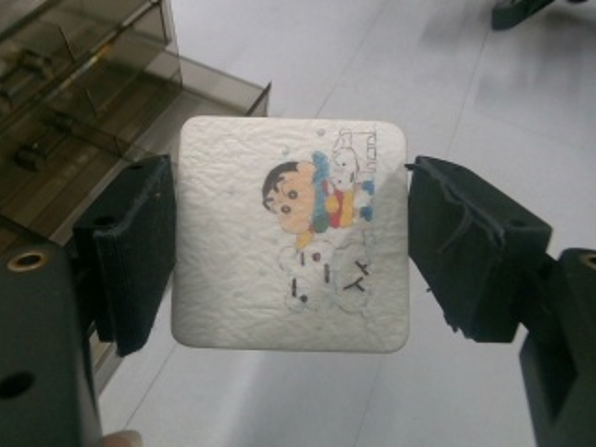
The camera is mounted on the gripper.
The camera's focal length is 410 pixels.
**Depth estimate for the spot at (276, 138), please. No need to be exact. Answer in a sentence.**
The range from the camera to the spot at (276, 138) is 9 cm.

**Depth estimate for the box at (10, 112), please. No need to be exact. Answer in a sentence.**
The range from the camera to the box at (10, 112) is 16 cm.

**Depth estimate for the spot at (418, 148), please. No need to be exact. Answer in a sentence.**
The range from the camera to the spot at (418, 148) is 28 cm.

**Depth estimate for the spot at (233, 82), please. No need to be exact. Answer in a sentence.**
The range from the camera to the spot at (233, 82) is 26 cm.

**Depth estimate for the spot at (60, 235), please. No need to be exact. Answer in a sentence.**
The range from the camera to the spot at (60, 235) is 21 cm.

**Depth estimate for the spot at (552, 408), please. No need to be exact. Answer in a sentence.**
The range from the camera to the spot at (552, 408) is 6 cm.

